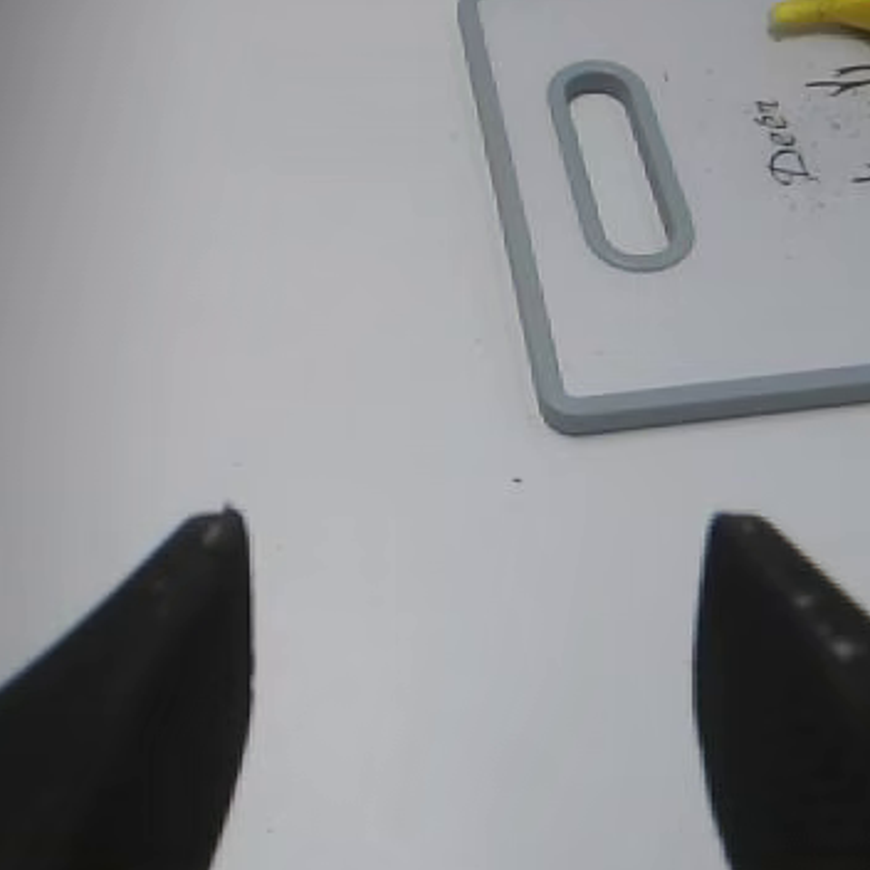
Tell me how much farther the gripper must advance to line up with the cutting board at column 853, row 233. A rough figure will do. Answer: Approx. 0.32 metres.
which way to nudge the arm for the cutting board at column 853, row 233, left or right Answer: The cutting board at column 853, row 233? right.
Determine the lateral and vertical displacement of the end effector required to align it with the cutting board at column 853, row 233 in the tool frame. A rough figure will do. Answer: Go 0.14 metres to the right and 0.06 metres down.
